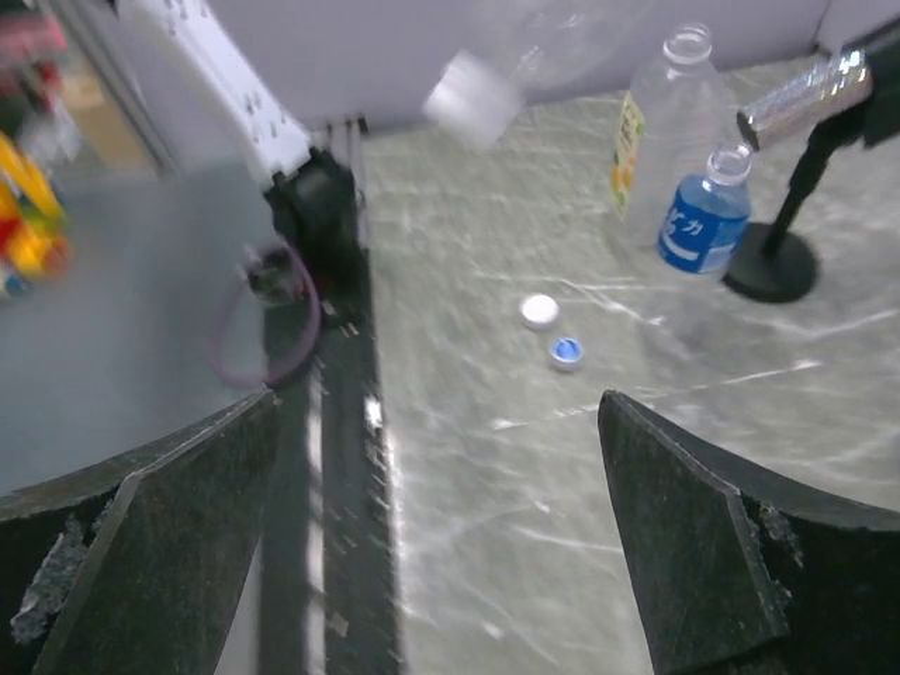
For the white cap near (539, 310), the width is 4.0 cm.
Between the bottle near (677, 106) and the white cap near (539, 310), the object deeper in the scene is the white cap.
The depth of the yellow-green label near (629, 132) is 55.7 cm.
